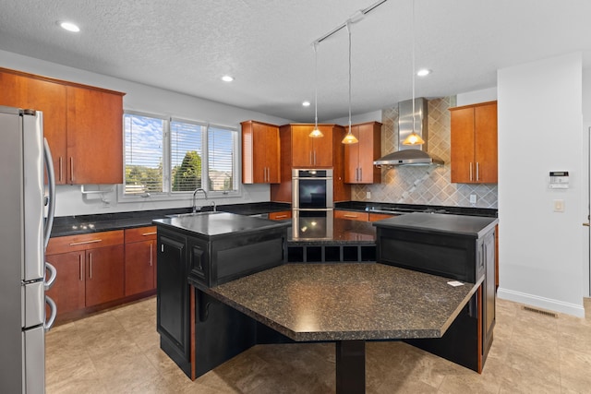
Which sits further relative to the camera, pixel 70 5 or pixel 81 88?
pixel 81 88

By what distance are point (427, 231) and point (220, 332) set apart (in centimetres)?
162

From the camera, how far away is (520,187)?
124 inches

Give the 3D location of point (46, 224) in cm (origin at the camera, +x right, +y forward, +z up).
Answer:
(-128, 146, -14)

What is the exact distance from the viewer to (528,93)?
3082mm

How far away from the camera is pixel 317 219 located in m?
3.20

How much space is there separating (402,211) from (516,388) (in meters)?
2.75

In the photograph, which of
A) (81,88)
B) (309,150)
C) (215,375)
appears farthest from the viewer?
(309,150)

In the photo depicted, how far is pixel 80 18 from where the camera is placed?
2197mm

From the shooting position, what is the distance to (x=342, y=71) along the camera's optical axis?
3.31 meters

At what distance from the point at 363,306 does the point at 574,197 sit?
117 inches

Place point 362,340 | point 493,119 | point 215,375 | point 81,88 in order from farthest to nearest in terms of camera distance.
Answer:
point 493,119, point 81,88, point 215,375, point 362,340

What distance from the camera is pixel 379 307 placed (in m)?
1.30

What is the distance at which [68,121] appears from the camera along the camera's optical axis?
2.86 meters

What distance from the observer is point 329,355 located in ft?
7.31

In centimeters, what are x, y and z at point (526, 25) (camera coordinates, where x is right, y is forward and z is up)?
(190, 234, 141)

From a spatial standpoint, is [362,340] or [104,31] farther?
[104,31]

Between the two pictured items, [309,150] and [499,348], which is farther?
[309,150]

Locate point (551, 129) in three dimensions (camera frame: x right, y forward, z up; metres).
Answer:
(2.66, 2.96, 0.70)

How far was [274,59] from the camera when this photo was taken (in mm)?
2971

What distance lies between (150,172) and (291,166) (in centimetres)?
221

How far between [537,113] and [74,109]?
4.83m

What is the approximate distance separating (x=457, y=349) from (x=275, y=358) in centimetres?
135
